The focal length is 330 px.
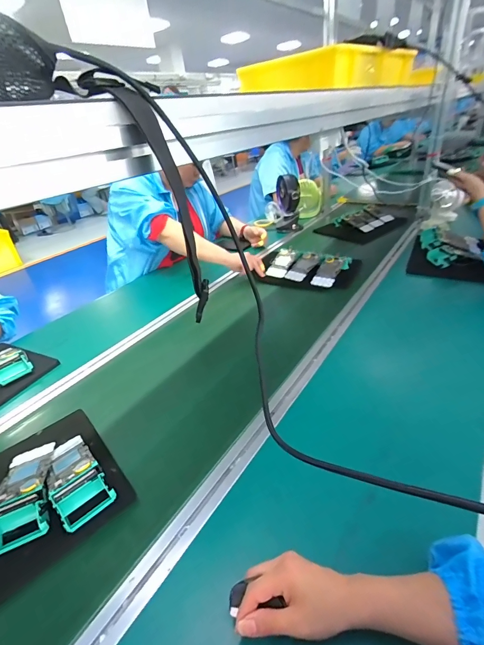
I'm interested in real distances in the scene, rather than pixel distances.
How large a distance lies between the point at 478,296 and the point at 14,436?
135.4 centimetres

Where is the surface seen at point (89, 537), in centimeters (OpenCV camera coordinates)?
(-20.9, 29.5, 45.0)

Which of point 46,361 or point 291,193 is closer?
point 46,361

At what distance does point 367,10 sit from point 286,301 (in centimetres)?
196.9

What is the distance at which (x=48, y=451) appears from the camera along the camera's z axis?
1.866 feet

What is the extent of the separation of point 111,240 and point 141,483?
1078mm

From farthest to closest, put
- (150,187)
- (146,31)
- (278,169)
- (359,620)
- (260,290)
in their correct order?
(278,169) > (150,187) > (260,290) > (146,31) > (359,620)

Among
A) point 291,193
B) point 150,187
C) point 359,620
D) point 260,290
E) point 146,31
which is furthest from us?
point 291,193

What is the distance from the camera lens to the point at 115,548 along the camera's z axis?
447 millimetres

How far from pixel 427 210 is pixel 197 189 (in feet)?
3.677

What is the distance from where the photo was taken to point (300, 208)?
1.643 meters

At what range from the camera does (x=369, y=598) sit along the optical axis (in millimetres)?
332

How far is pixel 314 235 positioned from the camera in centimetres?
160.4

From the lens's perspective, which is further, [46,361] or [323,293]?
[323,293]

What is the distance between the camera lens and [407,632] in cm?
31.5

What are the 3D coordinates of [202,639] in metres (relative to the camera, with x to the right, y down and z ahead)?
(-0.057, 0.457, 0.473)

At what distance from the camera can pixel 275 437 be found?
27.4cm

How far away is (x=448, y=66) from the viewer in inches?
49.53

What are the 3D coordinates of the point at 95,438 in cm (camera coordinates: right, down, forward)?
(-26.6, 21.1, 59.8)

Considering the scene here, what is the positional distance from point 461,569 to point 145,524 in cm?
38.9

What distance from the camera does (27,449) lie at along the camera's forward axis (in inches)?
23.17

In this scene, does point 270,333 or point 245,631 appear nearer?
point 245,631

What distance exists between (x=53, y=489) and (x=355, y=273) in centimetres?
104.2
